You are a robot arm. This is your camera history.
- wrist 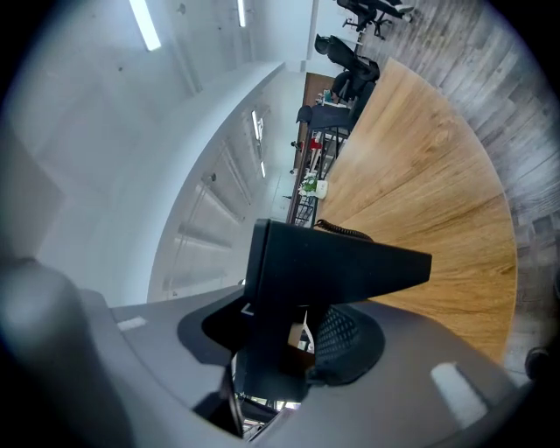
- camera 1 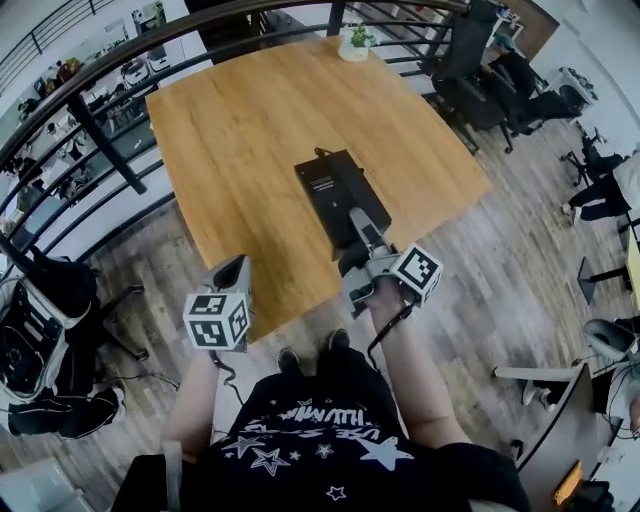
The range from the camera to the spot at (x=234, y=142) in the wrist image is 12.8 ft.
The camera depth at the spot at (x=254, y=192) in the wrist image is 20.6 ft.
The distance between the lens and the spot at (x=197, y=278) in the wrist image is 13.1 ft.
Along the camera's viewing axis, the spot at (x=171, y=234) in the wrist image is 3.9 ft out.
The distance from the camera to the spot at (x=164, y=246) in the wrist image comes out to 3.6 ft.
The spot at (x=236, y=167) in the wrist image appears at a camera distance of 15.2 ft.
